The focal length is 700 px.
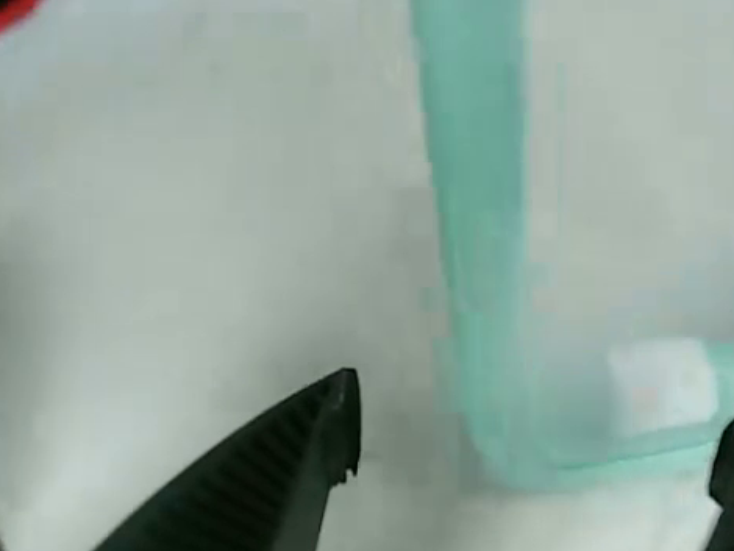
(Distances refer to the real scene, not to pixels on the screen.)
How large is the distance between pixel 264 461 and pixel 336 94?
0.17 m

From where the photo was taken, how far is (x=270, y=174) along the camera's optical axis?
9.39 inches

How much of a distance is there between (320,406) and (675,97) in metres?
0.17

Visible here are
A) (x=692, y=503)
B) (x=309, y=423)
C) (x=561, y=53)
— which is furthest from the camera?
(x=561, y=53)

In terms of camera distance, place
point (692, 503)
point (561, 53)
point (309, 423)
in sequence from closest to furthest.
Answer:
point (309, 423) → point (692, 503) → point (561, 53)

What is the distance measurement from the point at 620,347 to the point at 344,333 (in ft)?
0.26

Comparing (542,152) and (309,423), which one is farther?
(542,152)

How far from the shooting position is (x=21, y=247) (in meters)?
0.24

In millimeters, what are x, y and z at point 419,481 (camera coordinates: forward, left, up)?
(183, -14, -54)

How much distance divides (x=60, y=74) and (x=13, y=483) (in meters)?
0.16

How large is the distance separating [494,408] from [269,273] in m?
0.08

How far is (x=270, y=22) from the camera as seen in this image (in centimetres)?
27.4

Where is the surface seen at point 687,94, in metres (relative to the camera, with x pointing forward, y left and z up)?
(0.228, -0.105, 0.059)

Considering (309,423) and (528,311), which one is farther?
(528,311)

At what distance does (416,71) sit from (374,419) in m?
0.13

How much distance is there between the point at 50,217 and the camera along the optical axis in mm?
244

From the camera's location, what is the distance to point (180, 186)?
9.51 inches

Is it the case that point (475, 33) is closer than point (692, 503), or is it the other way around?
point (692, 503)

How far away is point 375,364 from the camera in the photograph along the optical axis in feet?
0.66

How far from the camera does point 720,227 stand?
0.20 meters

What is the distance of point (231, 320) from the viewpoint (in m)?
0.21

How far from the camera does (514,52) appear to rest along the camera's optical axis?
0.819ft

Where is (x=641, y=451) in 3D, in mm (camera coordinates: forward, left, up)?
(177, -70, -45)
